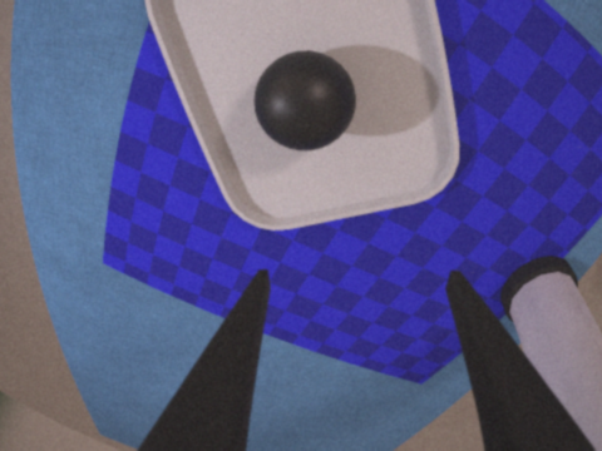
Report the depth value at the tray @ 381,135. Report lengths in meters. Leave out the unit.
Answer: 0.275
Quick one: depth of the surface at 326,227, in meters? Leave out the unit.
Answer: 0.333
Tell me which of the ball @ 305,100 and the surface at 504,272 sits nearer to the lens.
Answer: ball @ 305,100
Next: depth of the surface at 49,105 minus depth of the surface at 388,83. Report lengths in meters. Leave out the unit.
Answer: 0.041
